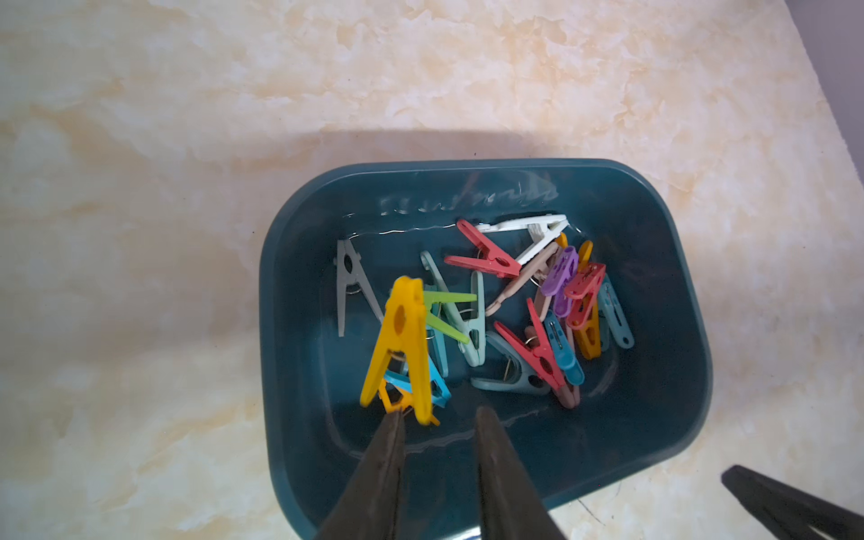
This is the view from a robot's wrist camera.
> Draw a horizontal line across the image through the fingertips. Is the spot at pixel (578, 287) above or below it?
above
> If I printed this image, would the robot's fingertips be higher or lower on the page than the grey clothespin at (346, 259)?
lower
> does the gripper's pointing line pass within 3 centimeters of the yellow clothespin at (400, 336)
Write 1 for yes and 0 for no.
1
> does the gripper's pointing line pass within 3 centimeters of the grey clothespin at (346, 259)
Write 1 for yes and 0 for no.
0
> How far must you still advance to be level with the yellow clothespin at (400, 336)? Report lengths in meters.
0.033
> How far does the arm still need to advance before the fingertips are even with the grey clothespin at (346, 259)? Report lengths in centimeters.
10.6
